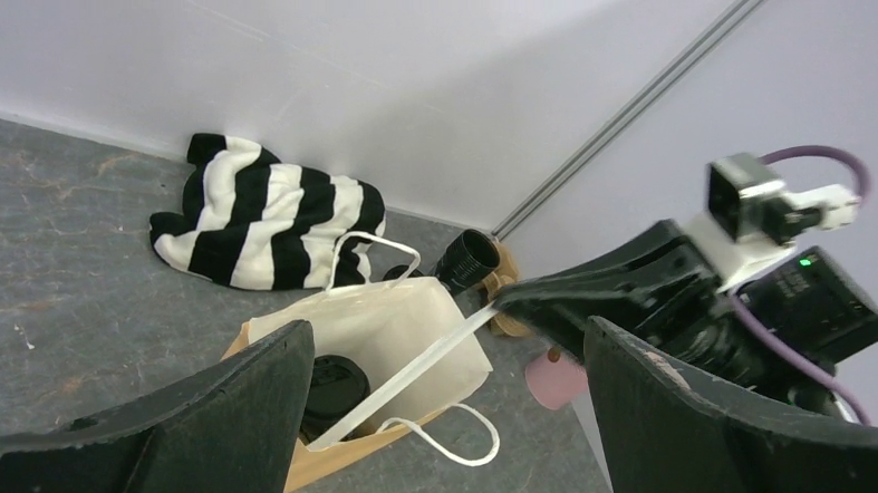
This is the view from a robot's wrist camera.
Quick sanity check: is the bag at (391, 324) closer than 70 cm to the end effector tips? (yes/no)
yes
